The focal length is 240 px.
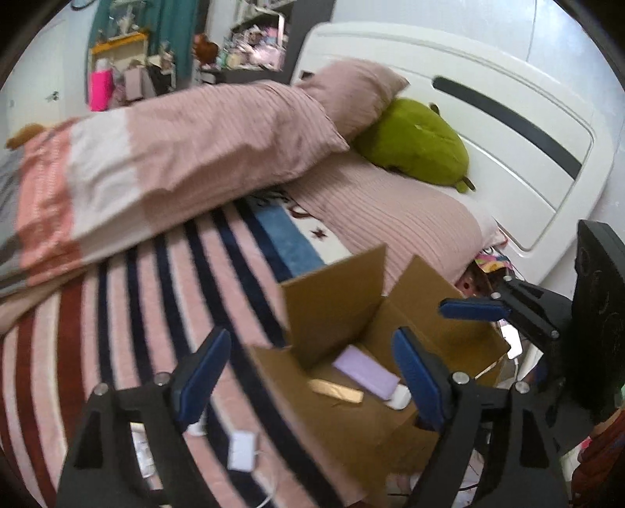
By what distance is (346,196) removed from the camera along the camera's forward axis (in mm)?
494

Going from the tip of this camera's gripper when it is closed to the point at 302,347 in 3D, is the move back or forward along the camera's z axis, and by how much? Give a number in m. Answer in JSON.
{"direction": "forward", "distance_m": 0.107}

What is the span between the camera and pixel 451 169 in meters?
0.50

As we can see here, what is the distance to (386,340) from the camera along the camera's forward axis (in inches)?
11.65

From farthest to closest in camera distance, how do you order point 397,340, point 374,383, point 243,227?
point 243,227 > point 374,383 > point 397,340

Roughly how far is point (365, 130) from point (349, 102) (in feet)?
0.45

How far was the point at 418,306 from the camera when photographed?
0.24 m

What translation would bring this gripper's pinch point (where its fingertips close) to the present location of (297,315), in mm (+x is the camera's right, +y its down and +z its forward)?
(-12, 11, 75)

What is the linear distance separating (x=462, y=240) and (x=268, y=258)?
1.290 ft

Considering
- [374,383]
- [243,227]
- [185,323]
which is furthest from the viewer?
[243,227]

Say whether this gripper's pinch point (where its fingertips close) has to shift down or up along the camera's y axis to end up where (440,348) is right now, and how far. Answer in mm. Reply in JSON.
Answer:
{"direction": "down", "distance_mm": 61}

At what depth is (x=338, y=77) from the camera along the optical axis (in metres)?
0.43

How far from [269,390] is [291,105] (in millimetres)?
518

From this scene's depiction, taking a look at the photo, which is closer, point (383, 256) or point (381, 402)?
point (383, 256)

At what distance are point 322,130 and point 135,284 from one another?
45.9 centimetres

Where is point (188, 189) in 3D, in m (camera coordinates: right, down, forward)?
(-0.229, -0.138, 0.393)

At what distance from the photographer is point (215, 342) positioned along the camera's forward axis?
10.1 centimetres

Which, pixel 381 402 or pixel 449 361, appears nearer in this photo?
pixel 449 361

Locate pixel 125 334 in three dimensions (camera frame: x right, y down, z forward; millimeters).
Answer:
(-286, 110, 277)

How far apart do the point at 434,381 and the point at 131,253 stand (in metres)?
0.52

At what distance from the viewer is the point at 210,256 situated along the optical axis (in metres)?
0.42

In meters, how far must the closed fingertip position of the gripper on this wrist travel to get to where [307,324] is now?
0.09

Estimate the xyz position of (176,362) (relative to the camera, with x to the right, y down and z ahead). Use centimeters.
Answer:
(-18.6, 13.7, 27.3)

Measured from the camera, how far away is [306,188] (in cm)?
54.3

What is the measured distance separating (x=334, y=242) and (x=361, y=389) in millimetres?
299

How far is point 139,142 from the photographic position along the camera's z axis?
33.6 cm

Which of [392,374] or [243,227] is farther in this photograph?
[243,227]
